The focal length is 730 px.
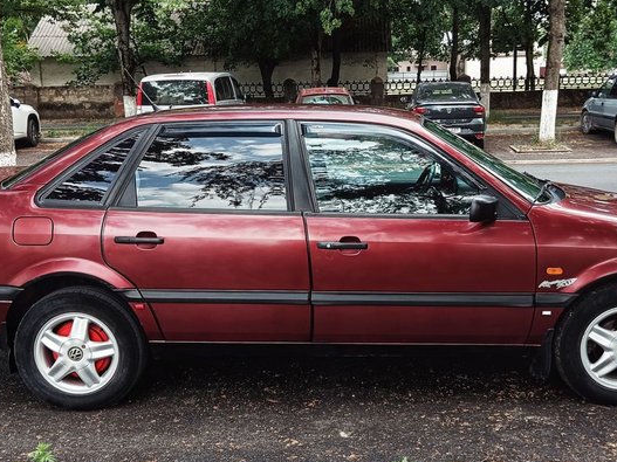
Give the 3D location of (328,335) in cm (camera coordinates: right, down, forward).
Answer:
(11, 59, 413)

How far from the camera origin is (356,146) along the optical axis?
13.9ft

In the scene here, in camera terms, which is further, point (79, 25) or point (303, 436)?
point (79, 25)

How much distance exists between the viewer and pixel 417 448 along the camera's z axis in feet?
12.1

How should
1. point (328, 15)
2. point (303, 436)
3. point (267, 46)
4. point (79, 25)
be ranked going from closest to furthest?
1. point (303, 436)
2. point (328, 15)
3. point (267, 46)
4. point (79, 25)

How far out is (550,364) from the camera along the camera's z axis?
4134mm

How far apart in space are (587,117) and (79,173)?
62.5 feet

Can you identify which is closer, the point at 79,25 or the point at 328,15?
the point at 328,15

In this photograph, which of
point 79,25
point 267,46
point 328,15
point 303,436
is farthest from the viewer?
point 79,25

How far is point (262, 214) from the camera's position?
410 centimetres

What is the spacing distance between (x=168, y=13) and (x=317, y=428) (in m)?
17.3

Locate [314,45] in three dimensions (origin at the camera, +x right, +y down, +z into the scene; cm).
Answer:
(21, -661, 2619)

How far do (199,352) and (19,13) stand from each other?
2840 cm

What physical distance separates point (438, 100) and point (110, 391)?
48.5ft

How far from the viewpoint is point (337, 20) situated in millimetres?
22145

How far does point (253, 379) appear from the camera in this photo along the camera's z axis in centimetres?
466

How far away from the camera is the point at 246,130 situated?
4.30 m

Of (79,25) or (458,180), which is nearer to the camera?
(458,180)

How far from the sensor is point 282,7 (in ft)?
77.7

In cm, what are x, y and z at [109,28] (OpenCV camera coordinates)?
(-830, -845, 3098)

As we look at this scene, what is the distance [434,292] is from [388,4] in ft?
73.0

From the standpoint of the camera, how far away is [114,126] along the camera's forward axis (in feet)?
14.5

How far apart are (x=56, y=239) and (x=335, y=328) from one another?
1632mm
